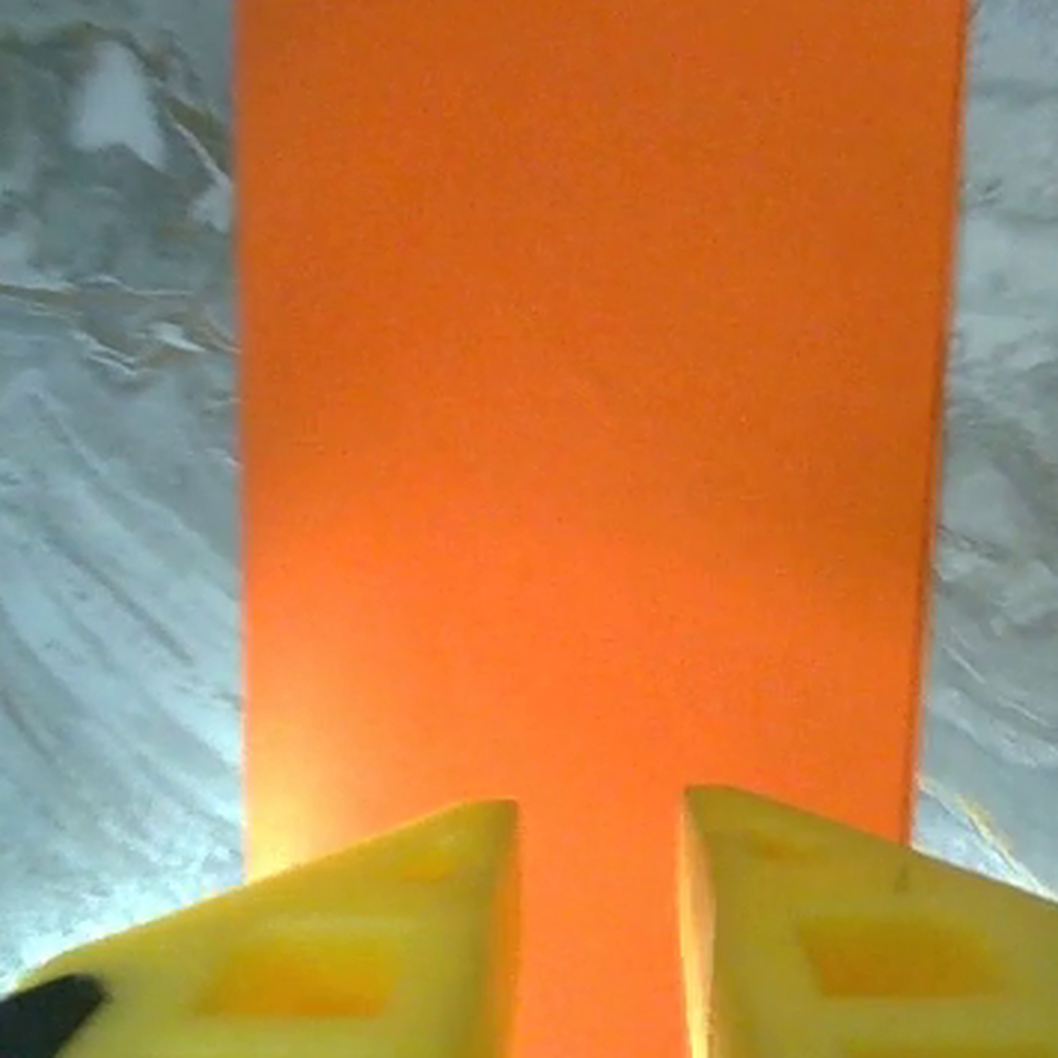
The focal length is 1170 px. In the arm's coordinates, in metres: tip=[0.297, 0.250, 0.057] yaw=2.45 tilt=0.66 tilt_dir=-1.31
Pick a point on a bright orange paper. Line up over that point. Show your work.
Bright orange paper: pixel (601, 114)
Where the gripper would land: (808, 700)
Offset right in the picture ≈ -0.024 m
Offset up in the picture ≈ 0.066 m
Picture right, in the arm's axes = (cos(yaw), sin(yaw)) = (cos(2.45), sin(2.45)) = (-0.770, 0.638)
Picture up, in the arm's axes = (-sin(yaw), cos(yaw)) = (-0.638, -0.770)
Move = offset right × picture right + offset up × picture up = -0.024 × (-0.770, 0.638) + 0.066 × (-0.638, -0.770) = (-0.024, -0.066) m
New position = tip + move = (0.297, 0.250) + (-0.024, -0.066) = (0.273, 0.184) m
Length of the move = √((-0.024)² + (-0.066)²) = 0.070 m
Lined up before the move (within 0.02 m)? 0.070 ≥ 0.02, so no
